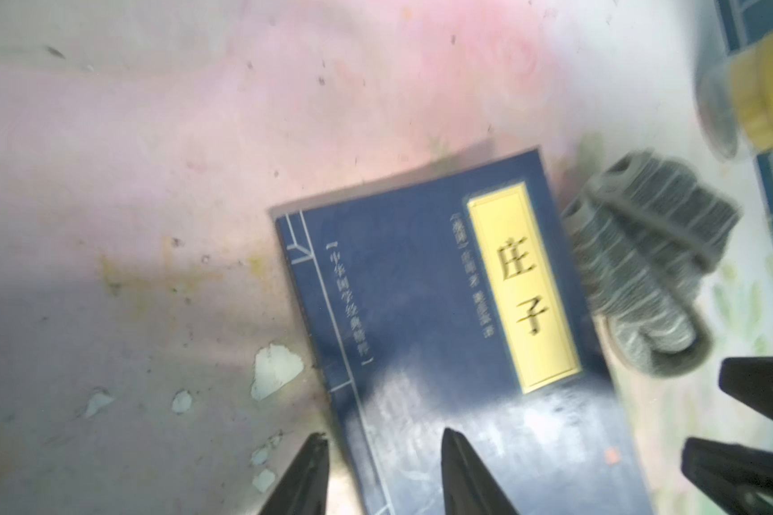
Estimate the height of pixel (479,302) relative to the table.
0.9 inches.

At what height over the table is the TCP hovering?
1.4 inches.

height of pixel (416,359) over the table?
0.6 inches.

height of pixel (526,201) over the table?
1.2 inches.

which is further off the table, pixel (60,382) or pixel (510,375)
Pixel (510,375).

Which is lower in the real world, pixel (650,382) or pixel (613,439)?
Pixel (650,382).

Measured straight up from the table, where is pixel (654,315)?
1.1 inches.

